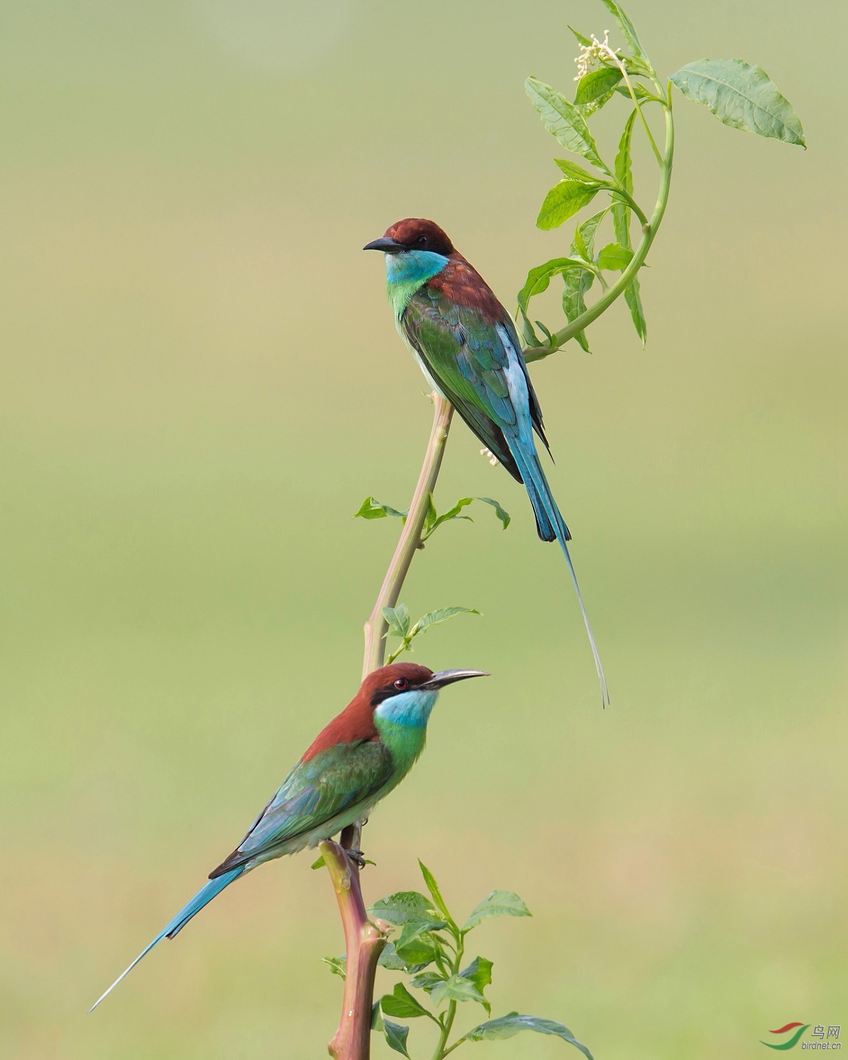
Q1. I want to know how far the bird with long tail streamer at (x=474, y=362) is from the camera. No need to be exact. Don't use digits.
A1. Eight hundred fifty-five millimetres

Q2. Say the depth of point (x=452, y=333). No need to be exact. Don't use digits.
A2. Eight hundred seventy-six millimetres

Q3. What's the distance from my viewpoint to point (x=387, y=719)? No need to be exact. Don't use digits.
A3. Seven hundred sixteen millimetres

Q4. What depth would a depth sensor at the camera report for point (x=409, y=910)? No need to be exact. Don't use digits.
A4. Six hundred twenty-six millimetres

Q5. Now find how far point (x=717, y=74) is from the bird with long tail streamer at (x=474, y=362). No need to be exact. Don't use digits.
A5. Two hundred forty-two millimetres

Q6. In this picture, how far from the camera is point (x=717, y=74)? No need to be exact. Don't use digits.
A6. Six hundred fifty millimetres

